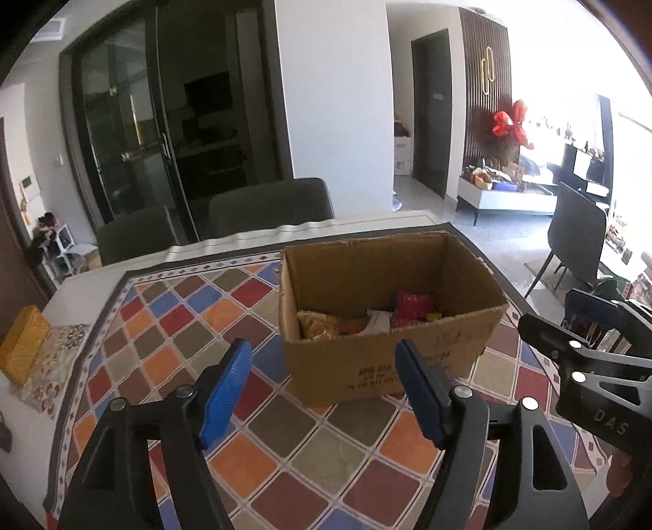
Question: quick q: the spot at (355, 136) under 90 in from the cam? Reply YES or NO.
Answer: YES.

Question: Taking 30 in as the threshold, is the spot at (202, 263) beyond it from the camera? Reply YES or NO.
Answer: NO.

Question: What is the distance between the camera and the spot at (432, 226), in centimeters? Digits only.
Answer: 64.7

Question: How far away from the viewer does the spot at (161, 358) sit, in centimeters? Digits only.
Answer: 36.1

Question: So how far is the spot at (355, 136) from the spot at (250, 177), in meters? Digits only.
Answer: 0.755

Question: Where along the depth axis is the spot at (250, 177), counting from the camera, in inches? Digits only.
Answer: 61.0

